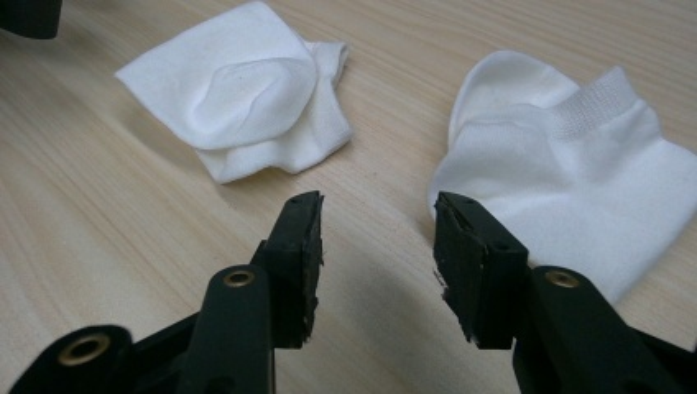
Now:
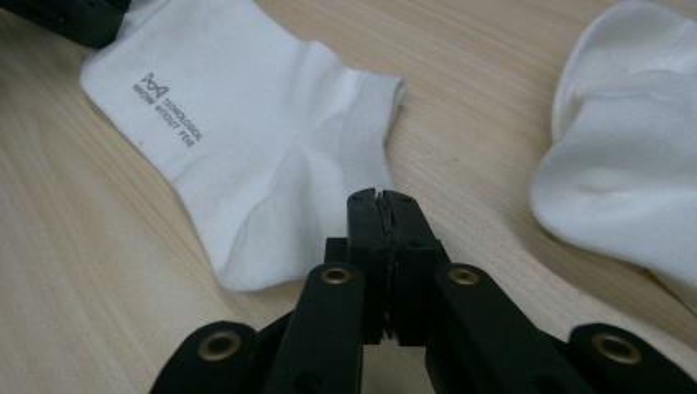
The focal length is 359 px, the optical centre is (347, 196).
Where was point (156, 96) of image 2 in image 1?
moved
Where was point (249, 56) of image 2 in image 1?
[199, 85]
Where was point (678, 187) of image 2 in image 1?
[537, 193]
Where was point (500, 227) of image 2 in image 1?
[408, 228]
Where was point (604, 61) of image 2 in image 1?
[488, 95]
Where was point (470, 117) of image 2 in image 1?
[389, 139]
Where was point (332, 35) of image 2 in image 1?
hidden
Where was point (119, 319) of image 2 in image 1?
[71, 318]
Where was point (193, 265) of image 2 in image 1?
[143, 268]
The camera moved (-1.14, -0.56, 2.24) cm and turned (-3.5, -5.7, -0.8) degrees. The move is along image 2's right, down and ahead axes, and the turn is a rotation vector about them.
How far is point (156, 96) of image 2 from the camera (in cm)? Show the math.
Same point in image 1: it moved, so can't triangulate
Estimated depth: about 15.1 cm
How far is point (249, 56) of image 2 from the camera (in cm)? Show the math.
Same point in image 1: (199, 85)
Lens distortion: small
Corrected for the turn = (199, 85) rotated by (3.5, 5.7, 0.8) degrees = (238, 63)
Parallax in x = 238 - 249 = -11 px
Pixels from centre = 238 - 347 = -109 px
Depth = (focal length * move right - pixels from centre * move ahead) / parallax = (359 * (-1.14) - (-109) * 2.24) / (-11) = (-409.26 - (-244.16)) / (-11) = -165.1 / (-11) = 15.0 cm
